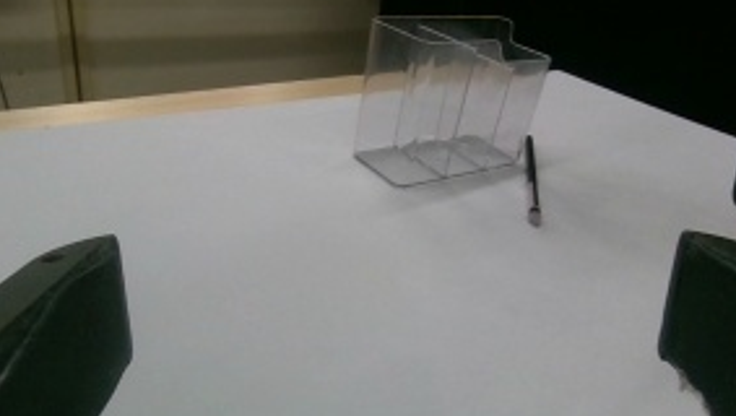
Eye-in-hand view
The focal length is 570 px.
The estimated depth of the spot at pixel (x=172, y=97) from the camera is 52.5cm.
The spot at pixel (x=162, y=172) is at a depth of 35.8cm.
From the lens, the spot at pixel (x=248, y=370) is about 22.8cm away.
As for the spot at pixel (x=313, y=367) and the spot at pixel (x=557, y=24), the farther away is the spot at pixel (x=557, y=24).
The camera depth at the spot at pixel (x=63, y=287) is 7.2cm.
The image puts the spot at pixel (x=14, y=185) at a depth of 31.9cm.
